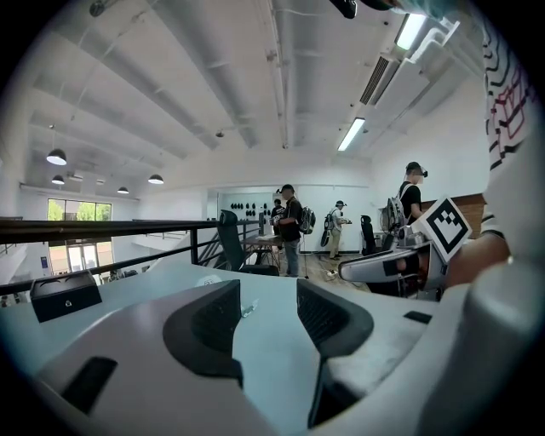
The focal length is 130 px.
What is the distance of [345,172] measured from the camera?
405.0 centimetres

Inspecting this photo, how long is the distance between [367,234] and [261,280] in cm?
263.7

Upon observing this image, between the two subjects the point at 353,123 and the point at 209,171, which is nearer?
the point at 353,123

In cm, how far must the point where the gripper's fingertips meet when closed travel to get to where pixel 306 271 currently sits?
297.0

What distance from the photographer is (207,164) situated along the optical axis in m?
4.679

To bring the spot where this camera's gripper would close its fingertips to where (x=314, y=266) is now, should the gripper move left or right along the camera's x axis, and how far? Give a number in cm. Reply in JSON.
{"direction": "right", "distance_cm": 104.9}

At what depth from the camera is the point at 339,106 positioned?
7.360 ft

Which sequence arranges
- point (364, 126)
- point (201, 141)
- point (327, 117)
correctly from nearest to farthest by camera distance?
1. point (364, 126)
2. point (327, 117)
3. point (201, 141)

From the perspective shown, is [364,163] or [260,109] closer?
[260,109]

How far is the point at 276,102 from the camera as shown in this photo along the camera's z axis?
7.452 ft

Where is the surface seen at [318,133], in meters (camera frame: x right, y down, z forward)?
(1.445, -2.590, 3.394)

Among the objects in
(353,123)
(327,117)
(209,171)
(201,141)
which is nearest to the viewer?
(353,123)

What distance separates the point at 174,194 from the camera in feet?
15.888

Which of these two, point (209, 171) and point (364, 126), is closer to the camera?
point (364, 126)

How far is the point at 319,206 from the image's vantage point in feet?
13.748

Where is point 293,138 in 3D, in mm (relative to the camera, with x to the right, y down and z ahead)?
(716, -2615, 3808)

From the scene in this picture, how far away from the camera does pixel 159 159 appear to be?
162.41 inches

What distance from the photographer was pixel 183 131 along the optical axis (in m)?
3.238

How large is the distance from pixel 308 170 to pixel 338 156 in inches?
50.56

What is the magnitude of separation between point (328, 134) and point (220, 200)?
552.9 centimetres

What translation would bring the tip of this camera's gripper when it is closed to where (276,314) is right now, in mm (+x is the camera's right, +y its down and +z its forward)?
(7, 250, 239)

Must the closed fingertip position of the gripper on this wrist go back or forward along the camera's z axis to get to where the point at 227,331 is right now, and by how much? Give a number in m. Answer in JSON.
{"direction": "back", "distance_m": 0.040}

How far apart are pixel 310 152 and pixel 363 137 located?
5.947 ft

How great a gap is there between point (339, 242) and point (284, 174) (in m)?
2.965

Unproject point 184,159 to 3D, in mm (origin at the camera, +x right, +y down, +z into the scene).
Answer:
(-3842, -2583, 4787)

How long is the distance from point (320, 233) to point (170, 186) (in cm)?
650.8

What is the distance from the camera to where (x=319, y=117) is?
9.027ft
